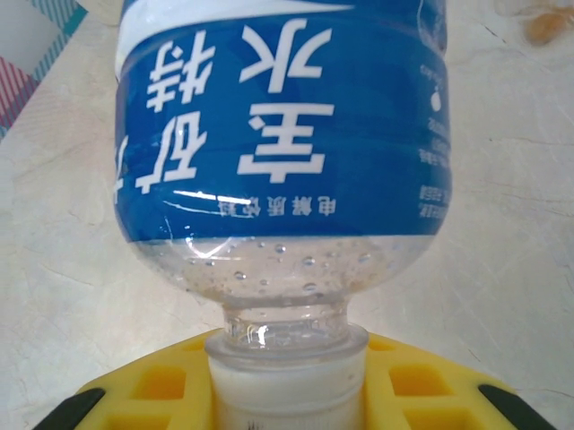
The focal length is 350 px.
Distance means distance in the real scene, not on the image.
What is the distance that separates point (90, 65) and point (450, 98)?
41.4 centimetres

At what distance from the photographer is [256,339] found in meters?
0.066

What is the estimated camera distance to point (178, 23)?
6.5cm

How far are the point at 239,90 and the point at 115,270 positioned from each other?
257 mm

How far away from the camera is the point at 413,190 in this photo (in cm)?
6.7

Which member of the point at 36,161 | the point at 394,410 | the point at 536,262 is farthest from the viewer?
the point at 36,161

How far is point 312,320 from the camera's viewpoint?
2.63 inches

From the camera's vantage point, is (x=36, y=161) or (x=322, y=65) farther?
(x=36, y=161)

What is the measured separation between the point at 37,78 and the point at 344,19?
64.5 centimetres

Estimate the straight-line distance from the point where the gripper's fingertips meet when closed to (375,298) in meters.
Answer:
0.102

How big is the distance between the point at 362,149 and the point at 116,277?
0.262 metres

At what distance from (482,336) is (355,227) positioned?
0.133 metres

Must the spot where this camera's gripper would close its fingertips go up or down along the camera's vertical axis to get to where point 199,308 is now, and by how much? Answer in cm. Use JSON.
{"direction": "down", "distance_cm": 2.5}

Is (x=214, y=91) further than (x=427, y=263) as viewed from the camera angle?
No

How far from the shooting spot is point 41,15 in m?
0.520

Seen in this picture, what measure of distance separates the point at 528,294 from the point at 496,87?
4.50 inches

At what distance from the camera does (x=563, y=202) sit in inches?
6.35

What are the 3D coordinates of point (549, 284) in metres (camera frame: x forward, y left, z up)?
(0.153, -0.117, -0.030)

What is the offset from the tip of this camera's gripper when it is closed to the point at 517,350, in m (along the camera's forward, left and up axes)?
(0.057, -0.099, -0.023)

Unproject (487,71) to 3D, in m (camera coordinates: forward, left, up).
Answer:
(0.200, -0.117, 0.083)

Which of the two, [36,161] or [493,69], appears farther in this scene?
[36,161]

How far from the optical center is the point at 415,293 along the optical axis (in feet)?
0.576

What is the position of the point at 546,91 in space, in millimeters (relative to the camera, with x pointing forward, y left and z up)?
(182, -137, 65)

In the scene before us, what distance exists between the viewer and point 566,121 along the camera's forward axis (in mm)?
173

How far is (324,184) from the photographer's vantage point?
6.0 centimetres

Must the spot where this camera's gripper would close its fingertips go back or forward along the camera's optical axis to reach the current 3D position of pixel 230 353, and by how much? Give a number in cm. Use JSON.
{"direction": "back", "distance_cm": 2.7}

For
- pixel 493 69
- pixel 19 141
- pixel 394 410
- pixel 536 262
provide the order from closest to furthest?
pixel 394 410
pixel 536 262
pixel 493 69
pixel 19 141
